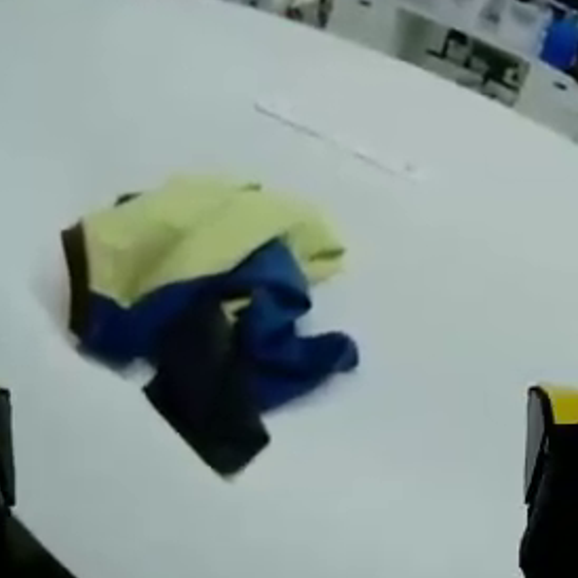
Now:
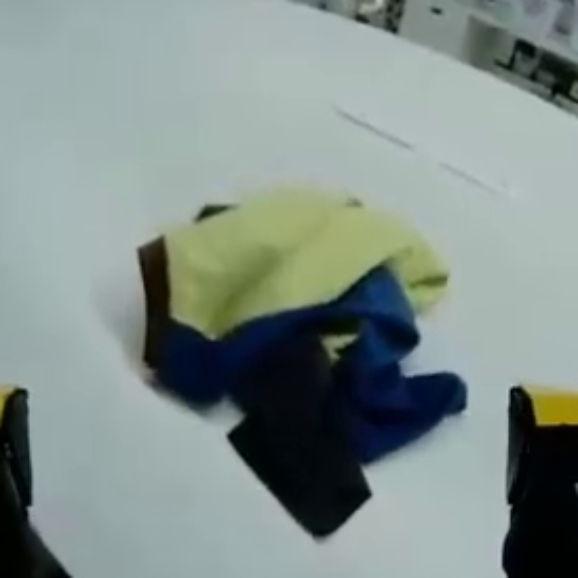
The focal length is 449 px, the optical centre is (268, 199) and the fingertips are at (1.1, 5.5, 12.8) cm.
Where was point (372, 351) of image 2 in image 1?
[265, 313]
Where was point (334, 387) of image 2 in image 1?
[233, 345]
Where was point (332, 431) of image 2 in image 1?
[232, 384]
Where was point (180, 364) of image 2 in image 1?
[100, 329]
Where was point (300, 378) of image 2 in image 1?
[204, 339]
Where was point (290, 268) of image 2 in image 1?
[191, 244]
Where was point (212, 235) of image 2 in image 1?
[123, 217]
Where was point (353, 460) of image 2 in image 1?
[252, 409]
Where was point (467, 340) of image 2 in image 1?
[362, 306]
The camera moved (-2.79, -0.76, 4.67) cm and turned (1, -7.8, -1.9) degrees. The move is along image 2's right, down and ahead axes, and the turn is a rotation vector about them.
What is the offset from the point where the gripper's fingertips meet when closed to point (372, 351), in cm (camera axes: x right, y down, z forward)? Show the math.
Same point in image 1: (265, 313)
Lens distortion: too large to triangulate
Estimated depth ~ 27.0 cm
Right of the camera ~ 6.6 cm
Down from the camera ~ 9.7 cm
From the fingertips = (right, down, depth) - fingertips = (6.6, 9.7, 27.0) - (1.1, 5.5, 12.8) = (5.5, 4.2, 14.2) cm
Between the fingers? no
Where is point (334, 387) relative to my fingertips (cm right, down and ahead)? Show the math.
Same point in image 1: (233, 345)
Lens distortion: too large to triangulate
Estimated depth ~ 25.8 cm
Right of the camera ~ 4.1 cm
Down from the camera ~ 11.6 cm
From the fingertips = (right, down, depth) - fingertips = (4.1, 11.6, 25.8) - (1.1, 5.5, 12.8) = (3.0, 6.1, 13.0) cm
Between the fingers? no
